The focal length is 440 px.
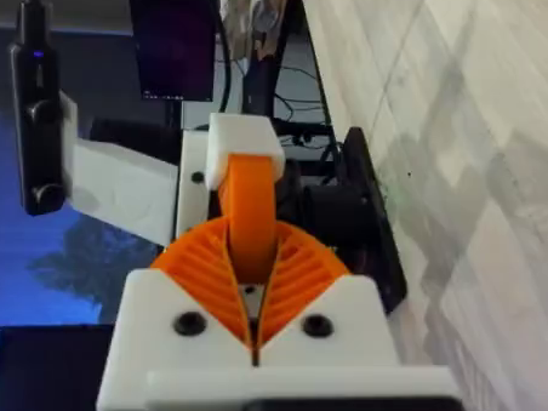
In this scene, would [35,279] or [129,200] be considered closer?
[129,200]

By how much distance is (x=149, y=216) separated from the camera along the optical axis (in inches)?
11.97

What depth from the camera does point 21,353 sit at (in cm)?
164.8

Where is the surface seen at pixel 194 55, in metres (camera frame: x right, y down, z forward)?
(-0.332, -0.626, 1.822)

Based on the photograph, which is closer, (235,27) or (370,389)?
(370,389)

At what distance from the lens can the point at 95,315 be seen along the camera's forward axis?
7.563ft

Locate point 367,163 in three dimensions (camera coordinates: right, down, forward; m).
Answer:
(0.095, -0.044, 0.462)

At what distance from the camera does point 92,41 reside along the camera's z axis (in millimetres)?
3241

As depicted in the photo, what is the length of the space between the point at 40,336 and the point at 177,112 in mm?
1356

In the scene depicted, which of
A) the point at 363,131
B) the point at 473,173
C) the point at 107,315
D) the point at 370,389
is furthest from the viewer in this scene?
the point at 107,315

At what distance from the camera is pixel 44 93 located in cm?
28.5

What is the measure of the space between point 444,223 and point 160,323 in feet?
0.860

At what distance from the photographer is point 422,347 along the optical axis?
362 mm

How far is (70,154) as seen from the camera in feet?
1.008

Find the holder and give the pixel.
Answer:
(238, 144)

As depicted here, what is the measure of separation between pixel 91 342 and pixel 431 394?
1866 mm

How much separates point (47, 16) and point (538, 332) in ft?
1.117

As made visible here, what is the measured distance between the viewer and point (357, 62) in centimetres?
51.0
